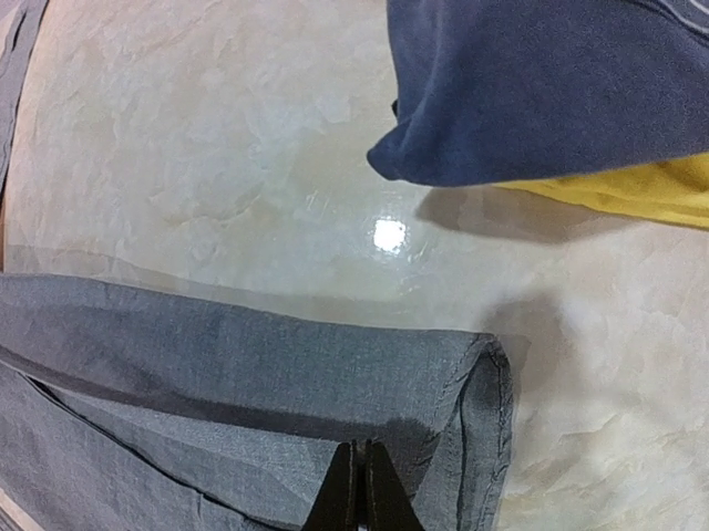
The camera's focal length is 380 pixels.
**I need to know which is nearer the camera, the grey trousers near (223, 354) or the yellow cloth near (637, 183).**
The yellow cloth.

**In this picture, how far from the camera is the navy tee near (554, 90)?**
6.8 centimetres.

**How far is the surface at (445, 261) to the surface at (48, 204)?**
28.8 centimetres.

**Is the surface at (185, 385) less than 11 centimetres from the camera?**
Nope.

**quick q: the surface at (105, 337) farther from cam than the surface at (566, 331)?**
Yep.

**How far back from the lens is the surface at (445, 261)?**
15.1 centimetres.

